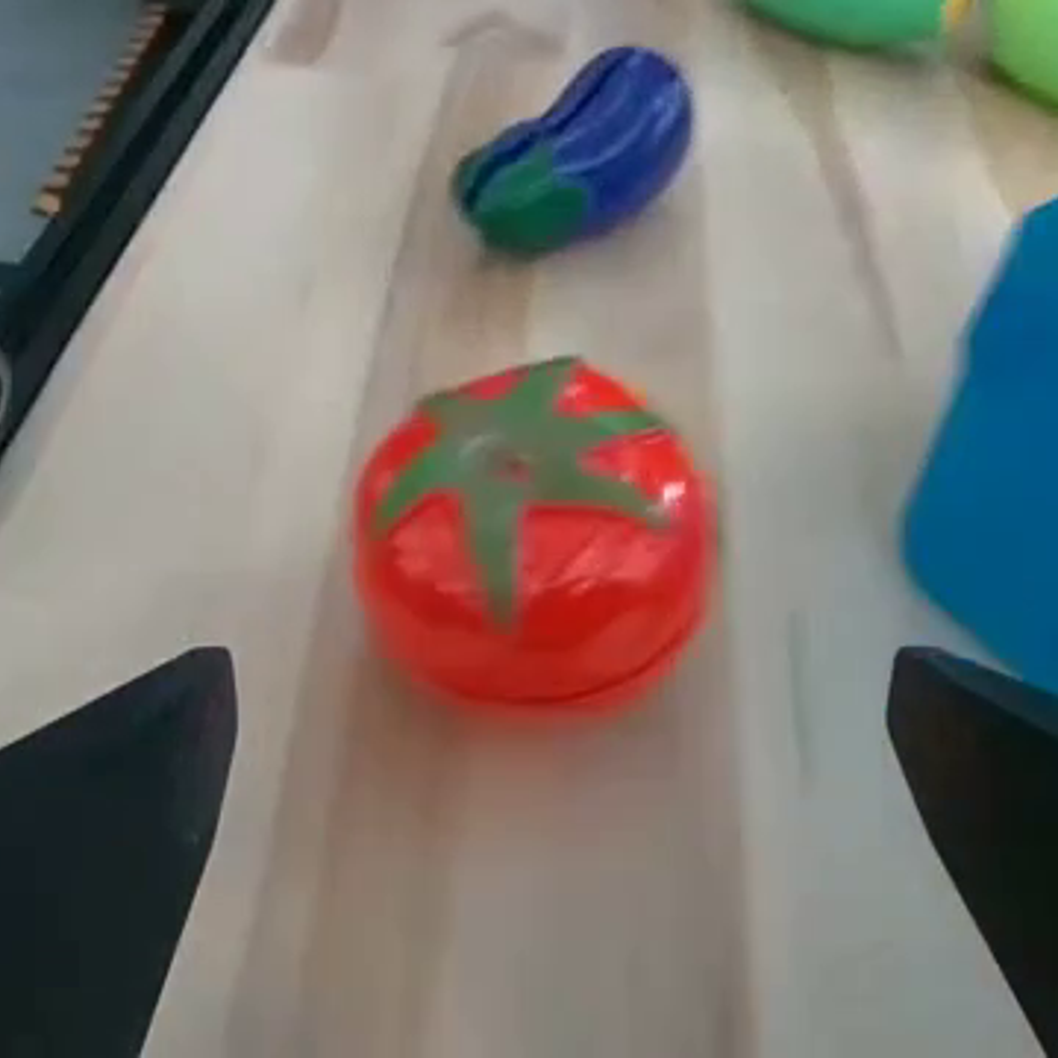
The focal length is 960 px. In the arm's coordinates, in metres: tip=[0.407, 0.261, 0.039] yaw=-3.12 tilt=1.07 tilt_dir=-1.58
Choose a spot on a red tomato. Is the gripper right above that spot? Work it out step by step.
Red tomato: at (530, 536)
Going straight down, the gripper lands at: (553, 850)
Offset right in the image ≈ -0.005 m
Offset up in the image ≈ 0.024 m
Image right, in the arm's axes = (cos(yaw), sin(yaw)) = (cos(-3.12), sin(-3.12)) = (-1.000, -0.022)
Image up, in the arm's axes = (-sin(yaw), cos(yaw)) = (0.022, -1.000)
Move = offset right * image right + offset up * image up = -0.005 * (-1.000, -0.022) + 0.024 * (0.022, -1.000) = (0.006, -0.024) m
New position = tip + move = (0.407, 0.261) + (0.006, -0.024) = (0.413, 0.237) m
Distance to move = sqrt(0.006^2 + (-0.024)^2) = 0.025 m
Lined up (within 0.02 m)? 0.025 >= 0.02, so no
